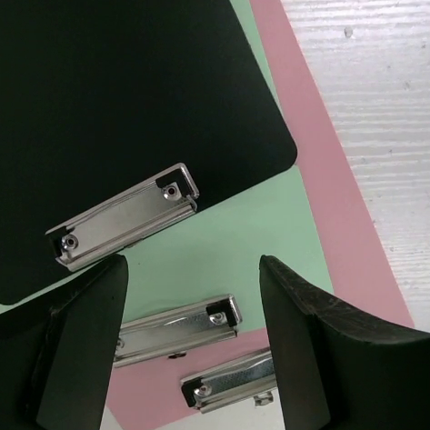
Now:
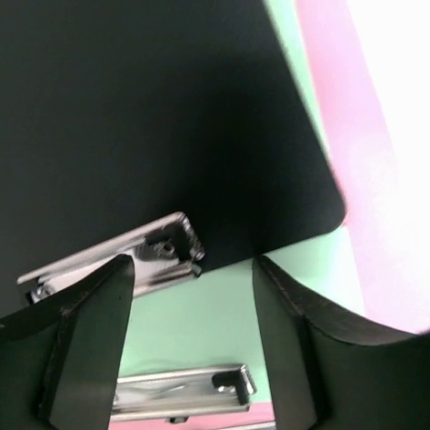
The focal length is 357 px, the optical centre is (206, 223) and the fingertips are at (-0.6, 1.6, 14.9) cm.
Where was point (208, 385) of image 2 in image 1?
[203, 316]
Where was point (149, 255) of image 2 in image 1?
[157, 197]
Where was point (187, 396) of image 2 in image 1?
[185, 333]
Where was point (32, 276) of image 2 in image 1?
[59, 227]
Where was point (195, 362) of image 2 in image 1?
[192, 298]
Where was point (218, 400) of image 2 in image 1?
[212, 333]
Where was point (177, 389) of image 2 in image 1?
[177, 324]
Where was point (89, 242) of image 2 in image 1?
[111, 192]
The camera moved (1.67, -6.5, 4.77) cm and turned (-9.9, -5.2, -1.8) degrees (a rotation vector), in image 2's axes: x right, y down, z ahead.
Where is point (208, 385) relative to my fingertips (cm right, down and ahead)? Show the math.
Same point in image 1: (203, 316)
Lens distortion: small
Without the rotation = (203, 316) rotated by (9.9, 5.2, 1.8) degrees = (233, 253)
Parallax in y = 253 − 385 = -132 px
Pixels from centre = 253 − 223 = 30 px
Depth = (focal length × move down − pixels from centre × move ahead) ÷ parallax = (357 × (-6.5) − 30 × 4.77) ÷ (-132) = (-2320.5 − 143.1) ÷ (-132) = -2463.6 ÷ (-132) = 18.7 cm
Right of the camera = (x − centre x) × depth ÷ focal length = (208 − 206) × 18.7 ÷ 357 = 0.1 cm
Down from the camera = (y − centre y) × depth ÷ focal length = (385 − 223) × 18.7 ÷ 357 = 8.5 cm
Offset = (right, down, depth) − fingertips = (0.1, 8.5, 18.7) − (-0.6, 1.6, 14.9) = (0.7, 6.9, 3.8) cm
Would the fingertips close on that exact spot? no
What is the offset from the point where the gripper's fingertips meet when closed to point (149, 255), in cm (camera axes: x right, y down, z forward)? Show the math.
Same point in image 1: (157, 197)
Lens distortion: small
Without the rotation = (157, 197) rotated by (9.9, 5.2, 1.8) degrees = (191, 133)
Parallax in y = 133 − 255 = -122 px
Pixels from centre = 133 − 223 = -90 px
Depth = (focal length × move down − pixels from centre × move ahead) ÷ parallax = (357 × (-6.5) − (-90) × 4.77) ÷ (-122) = (-2320.5 − (-429.3)) ÷ (-122) = -1891.2 ÷ (-122) = 15.5 cm
Right of the camera = (x − centre x) × depth ÷ focal length = (149 − 206) × 15.5 ÷ 357 = -2.5 cm
Down from the camera = (y − centre y) × depth ÷ focal length = (255 − 223) × 15.5 ÷ 357 = 1.4 cm
Offset = (right, down, depth) − fingertips = (-2.5, 1.4, 15.5) − (-0.6, 1.6, 14.9) = (-1.9, -0.2, 0.6) cm
Would the fingertips close on that exact spot? maybe
